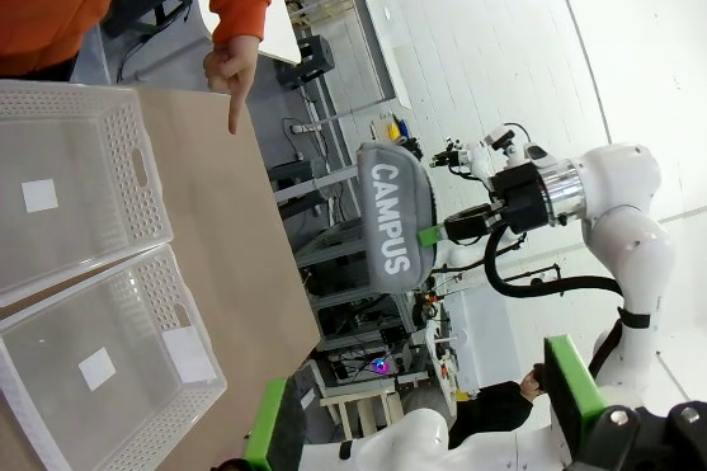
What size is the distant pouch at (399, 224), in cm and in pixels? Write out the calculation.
Real span ≈ 20.6 cm
Edge pixels: (387, 143), (409, 291)
Apparent span = √((409 − 387)² + (291 − 143)²) = 150 px
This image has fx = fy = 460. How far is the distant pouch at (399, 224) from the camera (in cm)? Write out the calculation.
Distance = focal length × real span ÷ apparent span = 460 × 20.6 ÷ 150 = 63.2 cm
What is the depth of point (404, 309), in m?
2.53
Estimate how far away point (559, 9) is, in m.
3.82
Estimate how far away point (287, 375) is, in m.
0.88
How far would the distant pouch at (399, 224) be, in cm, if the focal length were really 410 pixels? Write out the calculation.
Distance = focal length × real span ÷ apparent span = 410 × 20.6 ÷ 150 = 56.3 cm
